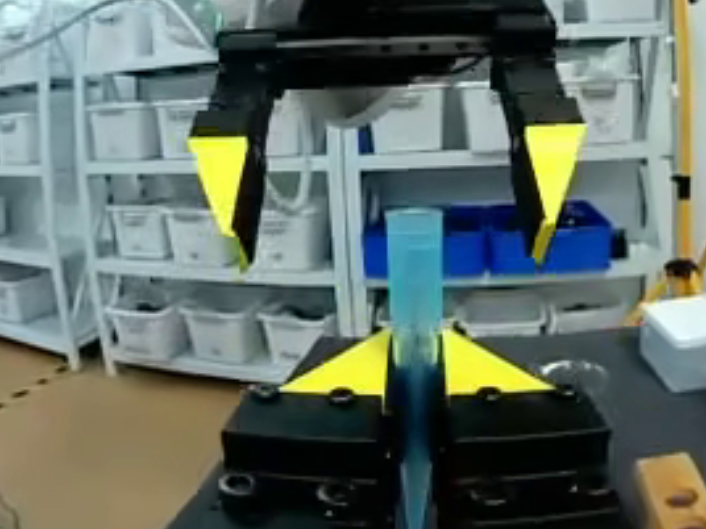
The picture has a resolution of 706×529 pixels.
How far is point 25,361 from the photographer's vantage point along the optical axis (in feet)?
8.10

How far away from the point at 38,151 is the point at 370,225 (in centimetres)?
159.1

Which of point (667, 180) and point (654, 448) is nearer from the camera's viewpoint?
point (654, 448)

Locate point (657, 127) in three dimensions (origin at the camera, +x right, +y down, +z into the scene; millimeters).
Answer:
(1236, -515, 1969)

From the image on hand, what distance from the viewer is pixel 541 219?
0.15 m

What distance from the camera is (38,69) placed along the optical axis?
214.4 cm

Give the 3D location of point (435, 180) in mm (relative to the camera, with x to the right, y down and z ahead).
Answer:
(360, -365, 2382)

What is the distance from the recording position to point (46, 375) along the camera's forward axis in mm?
2349

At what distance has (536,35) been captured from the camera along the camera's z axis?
0.580 ft

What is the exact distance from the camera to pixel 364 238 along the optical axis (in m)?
1.95

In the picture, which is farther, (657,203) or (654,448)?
(657,203)

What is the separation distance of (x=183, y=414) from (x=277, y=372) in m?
0.42

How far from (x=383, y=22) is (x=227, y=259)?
2.00 meters

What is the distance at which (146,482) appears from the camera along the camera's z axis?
1.62 m

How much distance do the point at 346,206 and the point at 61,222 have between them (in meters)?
1.71

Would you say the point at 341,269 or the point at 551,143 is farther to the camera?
the point at 341,269

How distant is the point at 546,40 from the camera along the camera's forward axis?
0.582 feet
